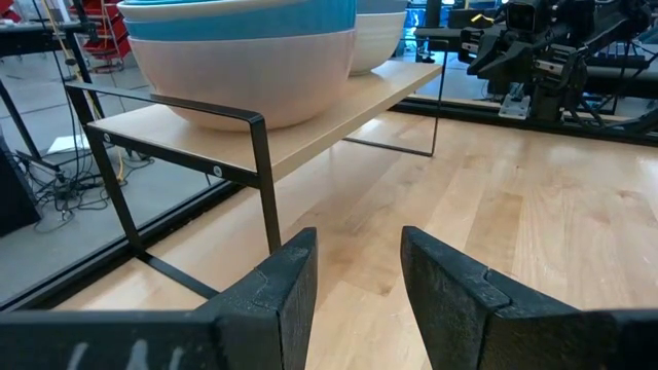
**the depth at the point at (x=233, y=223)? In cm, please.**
40.5 centimeters.

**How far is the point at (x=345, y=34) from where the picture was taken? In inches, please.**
9.4 inches.

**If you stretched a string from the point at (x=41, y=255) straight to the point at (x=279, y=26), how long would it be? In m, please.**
2.022 meters.

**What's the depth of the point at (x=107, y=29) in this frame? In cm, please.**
509.7 centimeters.

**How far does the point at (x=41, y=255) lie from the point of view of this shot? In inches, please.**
63.2 inches.

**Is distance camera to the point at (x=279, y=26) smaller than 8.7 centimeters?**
No.

